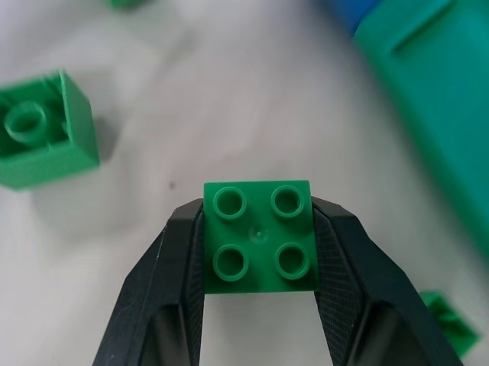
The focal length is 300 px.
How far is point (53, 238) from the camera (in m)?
0.119
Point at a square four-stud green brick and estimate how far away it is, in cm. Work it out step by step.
Pixel: (261, 237)
Opposite edges: (259, 181), (262, 291)
Apparent size = sqrt((262 - 259)**2 + (291 - 181)**2) = 110 px
Real size ~ 3.1 cm
Distance = focal length * real size / apparent size = 300 * 3.1 / 110 = 8.5 cm
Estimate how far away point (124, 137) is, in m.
0.134
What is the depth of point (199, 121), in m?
0.135
